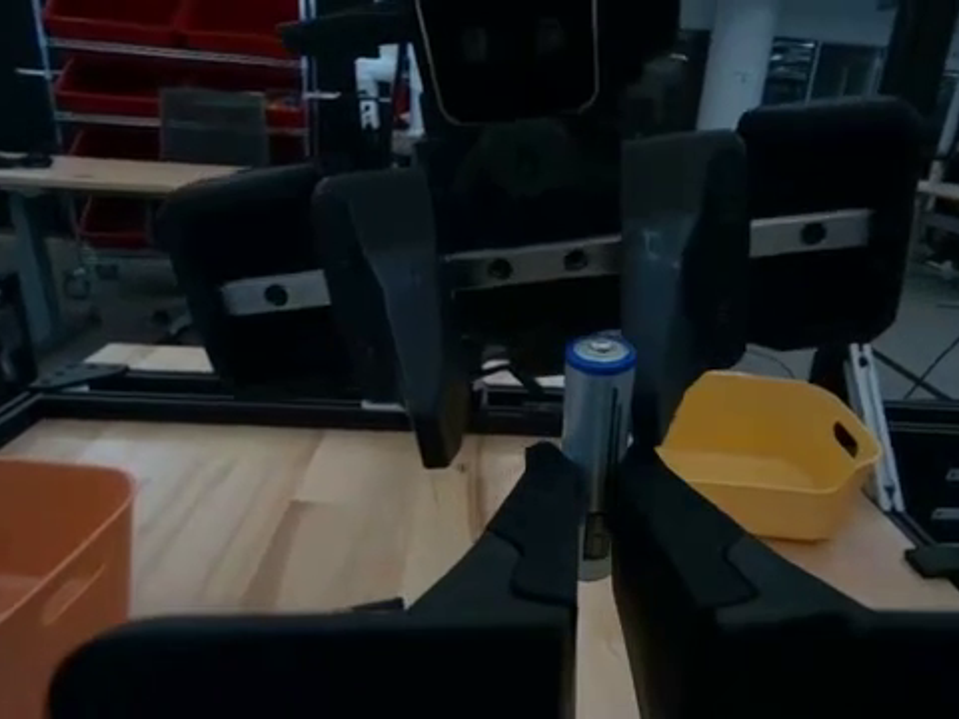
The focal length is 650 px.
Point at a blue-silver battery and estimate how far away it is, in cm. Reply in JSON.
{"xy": [598, 356], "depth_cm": 9.4}
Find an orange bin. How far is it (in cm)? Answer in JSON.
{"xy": [8, 528], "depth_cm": 37.1}
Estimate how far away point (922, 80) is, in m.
0.507
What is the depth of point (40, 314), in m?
2.823
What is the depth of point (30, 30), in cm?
321.5
